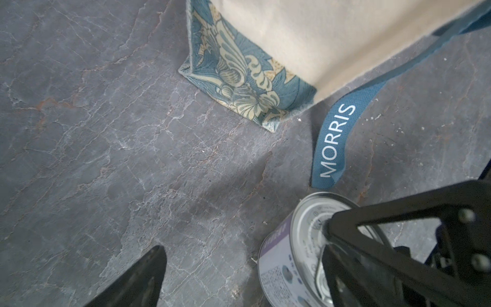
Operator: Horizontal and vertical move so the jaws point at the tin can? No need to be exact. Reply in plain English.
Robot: The in-plane displacement between the gripper axis and the tin can amounts to 0.03 m right and 0.03 m down.
